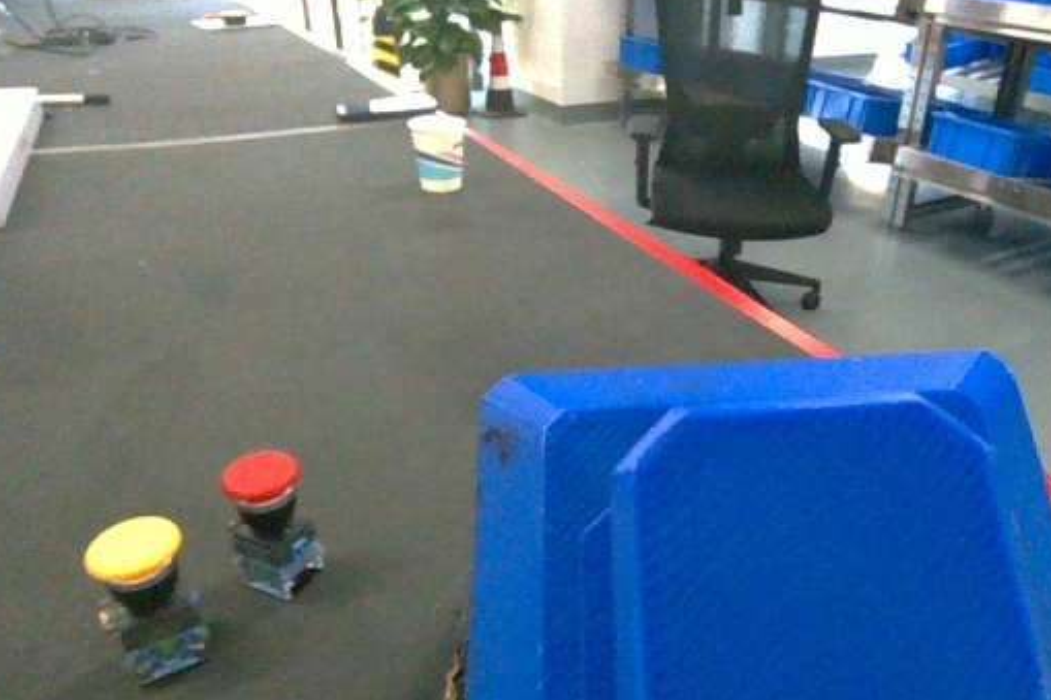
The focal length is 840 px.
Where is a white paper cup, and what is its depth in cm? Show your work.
Location: (442, 151)
Endpoints: (436, 112), (436, 193)
Apparent size = 193 - 112 = 81 px
True size ≈ 10.4 cm
Depth = focal length · true size / apparent size = 840 · 10.4 / 81 = 107.9 cm
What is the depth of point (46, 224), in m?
0.940
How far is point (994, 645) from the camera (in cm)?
6.2
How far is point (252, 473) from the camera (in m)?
0.436
